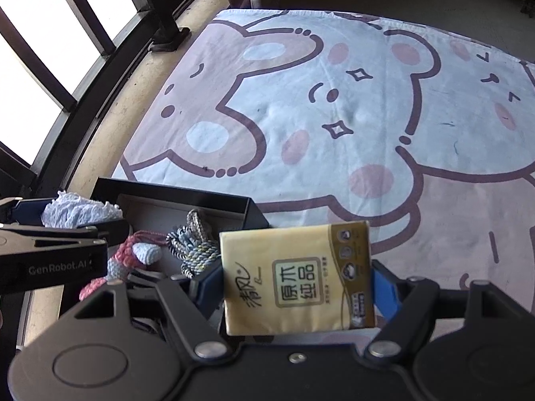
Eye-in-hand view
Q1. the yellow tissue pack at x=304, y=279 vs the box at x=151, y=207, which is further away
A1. The box is further.

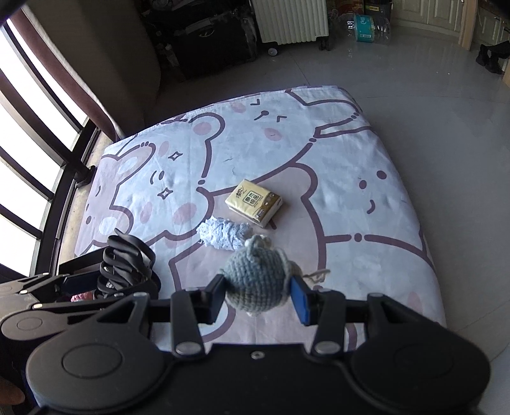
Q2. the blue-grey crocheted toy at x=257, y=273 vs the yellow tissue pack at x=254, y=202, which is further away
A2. The yellow tissue pack is further.

